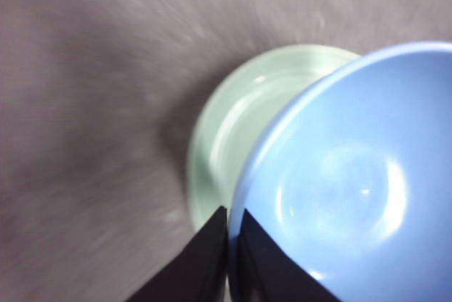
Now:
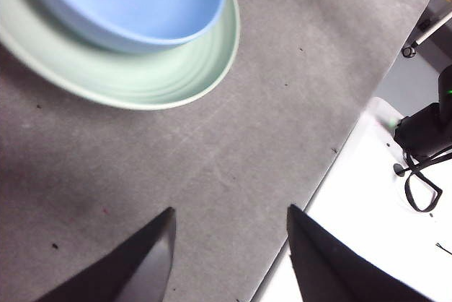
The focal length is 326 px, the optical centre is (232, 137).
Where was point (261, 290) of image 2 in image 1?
out of view
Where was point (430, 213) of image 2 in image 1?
out of view
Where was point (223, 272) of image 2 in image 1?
out of view
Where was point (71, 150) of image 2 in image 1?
out of view
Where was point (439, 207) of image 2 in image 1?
out of view
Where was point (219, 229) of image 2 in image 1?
out of view
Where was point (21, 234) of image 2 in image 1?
out of view
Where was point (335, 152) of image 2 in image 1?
out of view
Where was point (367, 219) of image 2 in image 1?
out of view
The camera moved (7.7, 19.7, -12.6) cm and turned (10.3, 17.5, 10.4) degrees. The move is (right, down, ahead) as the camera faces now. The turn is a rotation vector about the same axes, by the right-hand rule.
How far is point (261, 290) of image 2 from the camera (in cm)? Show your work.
In image 1: out of view, so can't triangulate
Estimated depth ≈ 30.0 cm
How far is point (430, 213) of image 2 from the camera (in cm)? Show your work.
In image 1: out of view, so can't triangulate
Estimated depth ≈ 43.9 cm
